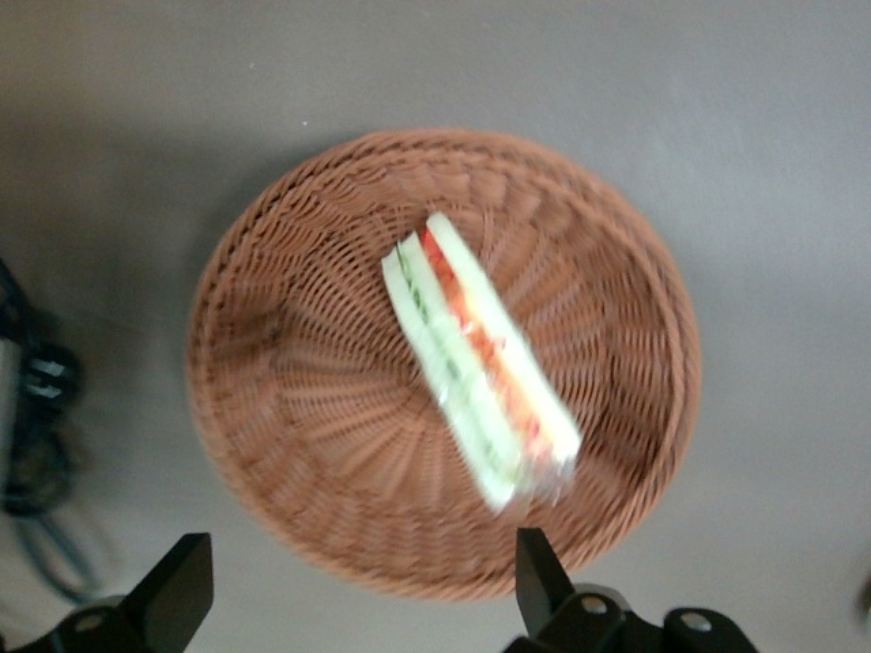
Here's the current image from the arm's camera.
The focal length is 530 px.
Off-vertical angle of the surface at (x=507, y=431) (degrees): 54 deg
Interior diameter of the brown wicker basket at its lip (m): 0.27 meters
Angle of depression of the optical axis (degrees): 72 deg
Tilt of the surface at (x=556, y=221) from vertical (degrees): 26 deg
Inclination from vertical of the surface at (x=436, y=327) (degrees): 45 deg
